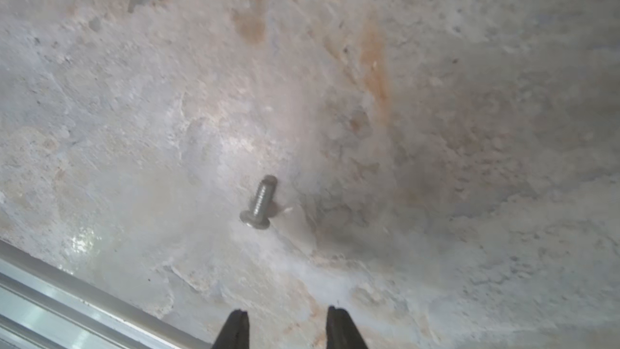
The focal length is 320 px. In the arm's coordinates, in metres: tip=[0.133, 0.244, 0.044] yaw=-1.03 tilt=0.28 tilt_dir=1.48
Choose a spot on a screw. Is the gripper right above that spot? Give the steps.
Screw: pixel (255, 217)
Spot straight below the gripper: (310, 250)
Gap right in the picture ≈ -0.022 m
Gap up in the picture ≈ 0.011 m
Picture right, in the arm's axes = (cos(yaw), sin(yaw)) = (cos(-1.03), sin(-1.03)) = (0.515, -0.857)
Picture up, in the arm's axes = (-sin(yaw), cos(yaw)) = (0.857, 0.515)
Move = gap right × picture right + gap up × picture up = -0.022 × (0.515, -0.857) + 0.011 × (0.857, 0.515) = (-0.002, 0.025) m
New position = tip + move = (0.133, 0.244) + (-0.002, 0.025) = (0.131, 0.269) m
Length of the move = √((-0.002)² + 0.025²) = 0.025 m
Lined up (within 0.02 m)? 0.025 ≥ 0.02, so no
